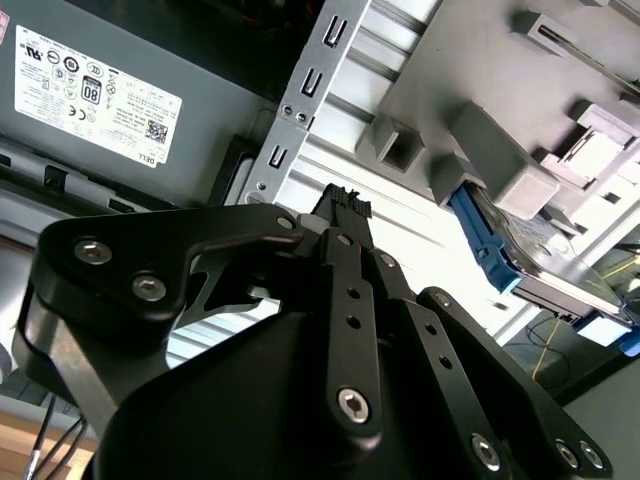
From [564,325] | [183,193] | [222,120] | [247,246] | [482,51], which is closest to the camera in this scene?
[247,246]

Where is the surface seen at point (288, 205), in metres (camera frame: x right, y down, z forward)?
(-0.030, -0.033, 0.396)

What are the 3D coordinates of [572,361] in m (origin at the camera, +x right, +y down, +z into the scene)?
(1.061, 0.516, 1.636)

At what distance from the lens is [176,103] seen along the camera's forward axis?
19.0cm

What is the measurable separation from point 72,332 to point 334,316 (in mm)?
49

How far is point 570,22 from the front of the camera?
11.34 inches

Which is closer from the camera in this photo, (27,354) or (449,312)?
(27,354)

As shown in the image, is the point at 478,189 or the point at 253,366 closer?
the point at 253,366

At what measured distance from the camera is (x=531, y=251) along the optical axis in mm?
259

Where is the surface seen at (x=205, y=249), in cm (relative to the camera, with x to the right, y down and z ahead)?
(-2.6, 0.3, 9.0)

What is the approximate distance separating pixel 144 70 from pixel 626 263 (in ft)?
5.411

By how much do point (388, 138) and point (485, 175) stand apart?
90 millimetres

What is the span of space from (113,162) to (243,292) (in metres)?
0.145

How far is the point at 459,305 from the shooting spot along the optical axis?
12.0 cm

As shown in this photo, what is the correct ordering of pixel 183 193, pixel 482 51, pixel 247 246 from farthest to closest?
pixel 482 51 → pixel 183 193 → pixel 247 246

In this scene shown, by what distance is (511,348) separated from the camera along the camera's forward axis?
1.618 m

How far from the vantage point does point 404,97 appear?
1.080 ft

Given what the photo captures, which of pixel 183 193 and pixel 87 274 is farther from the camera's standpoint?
pixel 183 193

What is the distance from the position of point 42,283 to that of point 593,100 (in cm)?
38.8

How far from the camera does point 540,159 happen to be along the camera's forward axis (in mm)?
339

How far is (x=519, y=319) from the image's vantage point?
18.22 inches

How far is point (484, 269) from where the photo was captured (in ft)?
0.827

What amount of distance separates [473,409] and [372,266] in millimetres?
56
